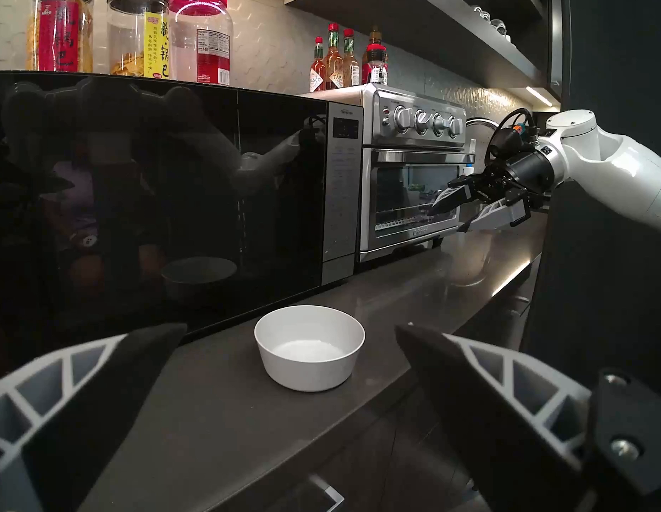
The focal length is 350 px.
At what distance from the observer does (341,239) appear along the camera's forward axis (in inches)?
22.85

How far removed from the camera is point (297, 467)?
282mm

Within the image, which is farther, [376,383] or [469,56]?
[469,56]

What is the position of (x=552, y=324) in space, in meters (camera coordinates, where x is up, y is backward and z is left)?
(-0.169, -0.838, -0.544)

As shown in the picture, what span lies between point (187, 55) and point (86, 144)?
412mm

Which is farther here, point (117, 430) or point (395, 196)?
point (395, 196)

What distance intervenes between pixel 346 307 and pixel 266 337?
0.573 feet

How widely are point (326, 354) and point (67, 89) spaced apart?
1.255ft

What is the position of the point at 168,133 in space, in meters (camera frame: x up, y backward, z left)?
(0.127, -0.329, 0.165)

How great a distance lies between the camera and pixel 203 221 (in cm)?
38.3

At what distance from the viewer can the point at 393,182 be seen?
0.67m

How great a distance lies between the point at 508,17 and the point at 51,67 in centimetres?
213.1

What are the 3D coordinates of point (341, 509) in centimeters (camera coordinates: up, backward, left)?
(-29.1, -37.6, -1.7)

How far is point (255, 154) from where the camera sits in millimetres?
417

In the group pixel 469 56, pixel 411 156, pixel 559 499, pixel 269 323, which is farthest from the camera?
pixel 469 56

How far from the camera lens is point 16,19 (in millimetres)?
423

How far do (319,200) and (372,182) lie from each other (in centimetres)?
14.3

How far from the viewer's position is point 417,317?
523 mm

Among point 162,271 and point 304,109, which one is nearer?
point 162,271

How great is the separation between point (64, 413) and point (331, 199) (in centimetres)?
50.0

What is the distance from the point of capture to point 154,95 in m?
0.31

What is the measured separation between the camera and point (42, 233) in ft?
0.86

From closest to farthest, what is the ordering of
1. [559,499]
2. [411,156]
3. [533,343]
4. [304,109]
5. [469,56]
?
1. [559,499]
2. [304,109]
3. [411,156]
4. [533,343]
5. [469,56]
